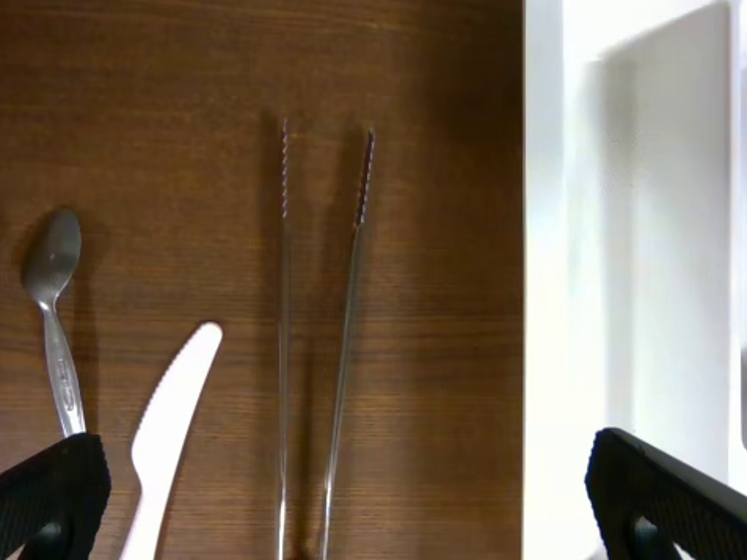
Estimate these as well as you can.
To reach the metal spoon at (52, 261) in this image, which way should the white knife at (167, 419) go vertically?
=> Up
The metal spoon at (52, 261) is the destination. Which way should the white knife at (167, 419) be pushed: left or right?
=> Left
